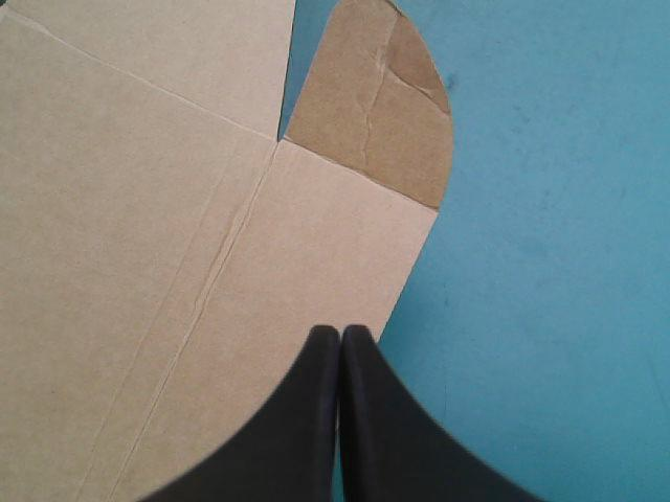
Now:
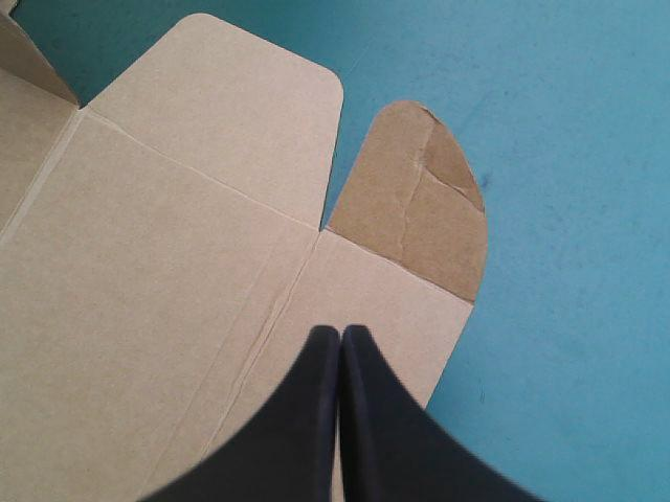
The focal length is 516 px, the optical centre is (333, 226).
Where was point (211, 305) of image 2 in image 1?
[167, 223]
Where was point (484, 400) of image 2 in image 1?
[447, 304]
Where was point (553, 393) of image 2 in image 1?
[514, 294]
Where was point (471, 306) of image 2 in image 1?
[436, 213]
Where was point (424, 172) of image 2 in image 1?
[387, 72]
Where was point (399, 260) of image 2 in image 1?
[362, 169]
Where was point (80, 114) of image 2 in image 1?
out of view
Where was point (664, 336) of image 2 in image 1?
[624, 234]
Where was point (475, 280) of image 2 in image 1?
[440, 187]
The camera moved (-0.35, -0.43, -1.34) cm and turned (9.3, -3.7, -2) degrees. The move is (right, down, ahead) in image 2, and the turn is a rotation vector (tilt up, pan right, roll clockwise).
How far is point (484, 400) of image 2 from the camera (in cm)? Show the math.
In image 1: (447, 304)
Lens distortion: small
With the camera's turn undone = (447, 304) rotated by (-9.3, 3.7, 2) degrees = (483, 400)
Disparity in x = 483 - 484 = -1 px, too small to triangulate
Depth by eye ≈ 28.8 cm
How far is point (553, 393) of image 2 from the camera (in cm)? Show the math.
In image 1: (514, 294)
Lens distortion: small
With the camera's turn undone = (514, 294) rotated by (-9.3, 3.7, 2) degrees = (556, 392)
Disparity in x = 556 - 553 = 3 px, too small to triangulate
Depth by eye ≈ 28.4 cm
